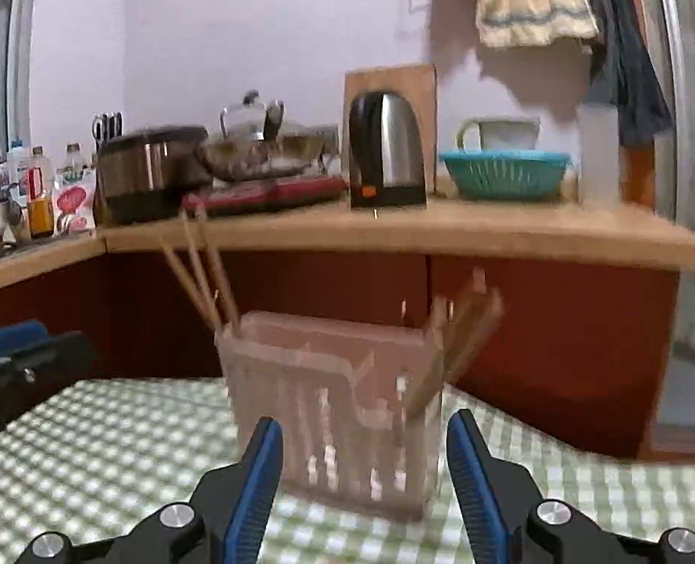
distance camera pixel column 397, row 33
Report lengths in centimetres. 110.3
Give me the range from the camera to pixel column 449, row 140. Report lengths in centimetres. 113.4
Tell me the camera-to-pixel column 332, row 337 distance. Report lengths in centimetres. 37.5
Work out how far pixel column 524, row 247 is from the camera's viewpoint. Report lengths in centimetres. 57.2
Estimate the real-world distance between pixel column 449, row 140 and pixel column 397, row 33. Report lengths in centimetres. 33.5
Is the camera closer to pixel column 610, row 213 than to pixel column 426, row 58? Yes.
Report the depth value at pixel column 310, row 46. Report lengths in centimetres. 120.6
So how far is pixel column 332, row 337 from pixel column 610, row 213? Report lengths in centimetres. 62.8
